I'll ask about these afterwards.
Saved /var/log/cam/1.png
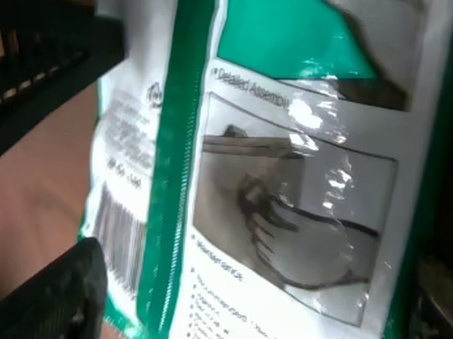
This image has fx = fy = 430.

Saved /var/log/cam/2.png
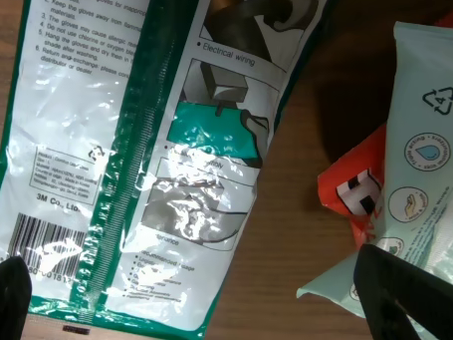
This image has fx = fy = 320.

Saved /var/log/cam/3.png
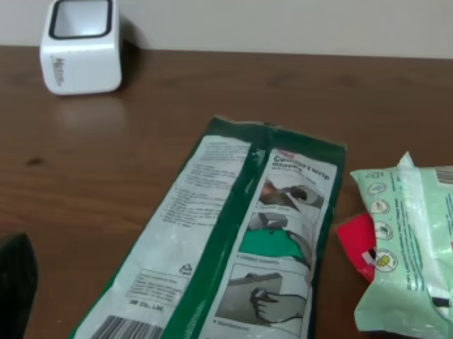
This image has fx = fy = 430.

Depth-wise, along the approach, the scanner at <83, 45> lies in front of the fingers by 38 centimeters.
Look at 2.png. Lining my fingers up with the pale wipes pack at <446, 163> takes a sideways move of 9 centimeters right.
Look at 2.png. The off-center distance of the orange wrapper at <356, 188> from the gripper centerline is 7 centimeters right.
